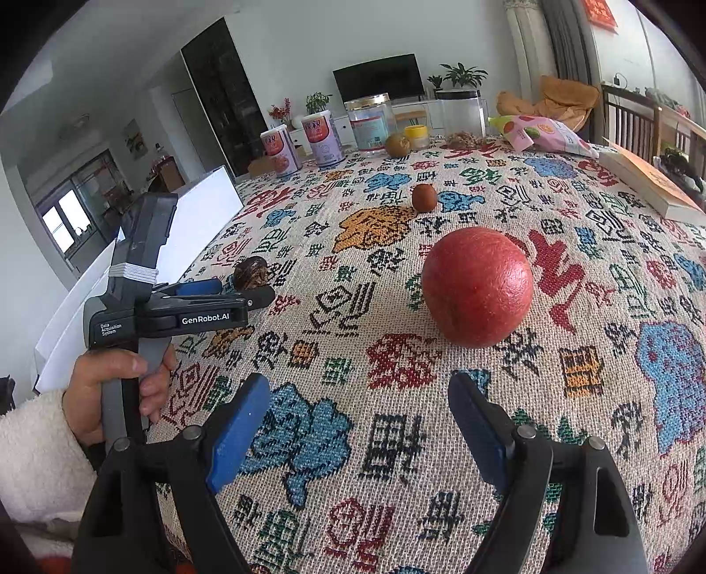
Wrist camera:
The pomegranate located at (478, 287) appears at a camera distance of 0.124 m.
Going straight from the small brown fruit located at (425, 198) to the pomegranate located at (478, 287) covers 0.178 m.
The distance from pixel (505, 399) to the cloth located at (353, 353) is 0.102 m.
The distance from pixel (339, 196) to pixel (259, 162) is 2.911 m.
The small brown fruit located at (425, 198) is at a depth of 0.268 m.
When pixel (339, 196) and the cloth located at (353, 353) are compared by distance to the camera, the closer is the cloth located at (353, 353).
The direct distance between pixel (336, 114) and pixel (294, 433) works out to 3.188 m.
Pixel (317, 160) sits 0.523 m from the camera.
